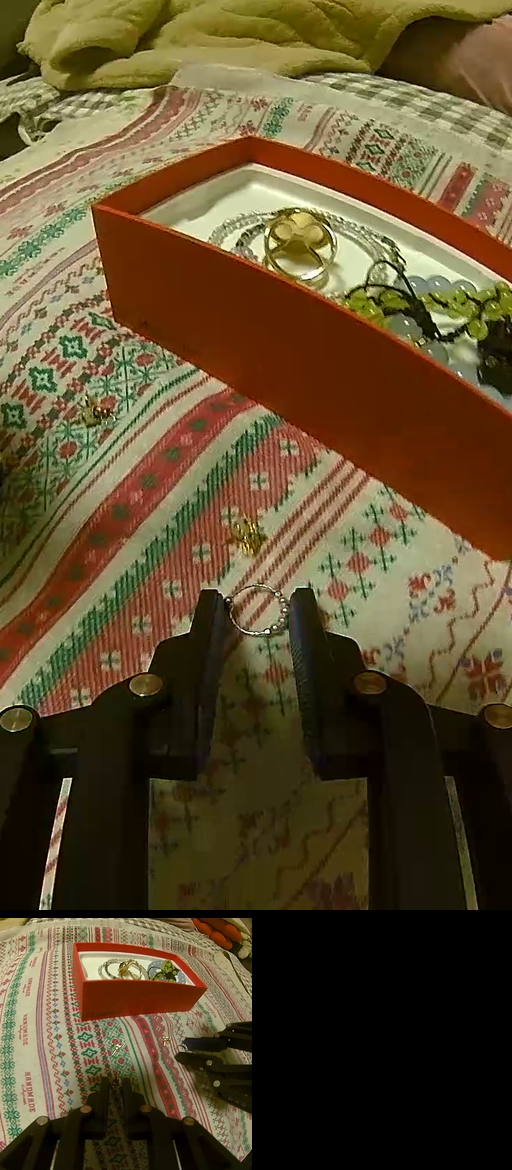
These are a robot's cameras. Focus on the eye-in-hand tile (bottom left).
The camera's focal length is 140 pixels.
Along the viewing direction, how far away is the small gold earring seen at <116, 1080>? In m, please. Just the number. 0.135
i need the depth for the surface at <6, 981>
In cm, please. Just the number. 14.9
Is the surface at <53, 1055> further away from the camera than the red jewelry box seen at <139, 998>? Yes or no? No
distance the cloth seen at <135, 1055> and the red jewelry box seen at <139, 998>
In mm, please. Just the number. 63
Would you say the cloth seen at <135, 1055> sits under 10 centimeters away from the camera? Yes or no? No
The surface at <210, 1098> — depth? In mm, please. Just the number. 150
